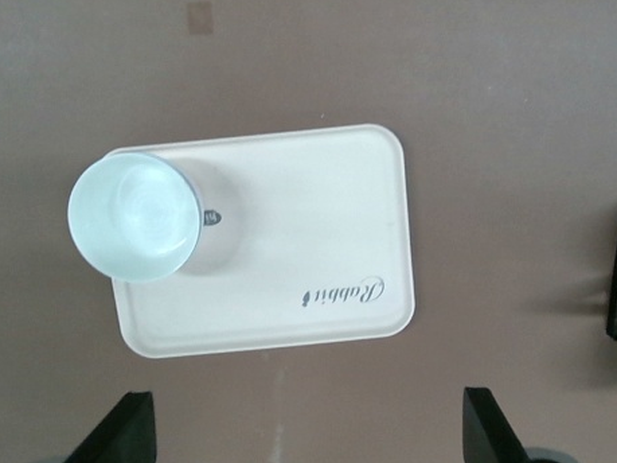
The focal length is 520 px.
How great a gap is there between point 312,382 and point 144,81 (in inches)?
13.93

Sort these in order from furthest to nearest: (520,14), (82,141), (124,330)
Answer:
(124,330), (82,141), (520,14)

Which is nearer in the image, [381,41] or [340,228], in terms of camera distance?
[381,41]

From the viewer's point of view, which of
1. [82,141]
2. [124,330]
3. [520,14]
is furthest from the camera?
[124,330]

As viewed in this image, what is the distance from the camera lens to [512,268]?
530 millimetres

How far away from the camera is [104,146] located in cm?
52.4

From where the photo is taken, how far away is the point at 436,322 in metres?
0.548

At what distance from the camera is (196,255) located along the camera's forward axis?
54.3cm

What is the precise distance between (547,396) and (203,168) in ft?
1.441

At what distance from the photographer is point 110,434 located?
0.131 meters

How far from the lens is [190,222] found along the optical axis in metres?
0.505

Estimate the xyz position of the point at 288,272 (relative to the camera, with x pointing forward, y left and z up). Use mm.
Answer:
(541, 20, -41)

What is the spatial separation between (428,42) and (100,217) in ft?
1.167

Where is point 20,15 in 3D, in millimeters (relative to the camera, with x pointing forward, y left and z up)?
(500, 273, 205)

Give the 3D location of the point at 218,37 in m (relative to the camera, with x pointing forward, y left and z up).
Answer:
(0.494, 0.086, 0.186)

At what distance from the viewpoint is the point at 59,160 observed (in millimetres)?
530

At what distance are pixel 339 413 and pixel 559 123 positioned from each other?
0.382 meters

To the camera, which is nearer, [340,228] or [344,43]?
[344,43]

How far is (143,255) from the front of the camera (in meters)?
0.523

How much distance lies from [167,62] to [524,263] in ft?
1.347

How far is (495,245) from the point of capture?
1.725 feet

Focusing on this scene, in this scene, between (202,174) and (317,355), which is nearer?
(202,174)
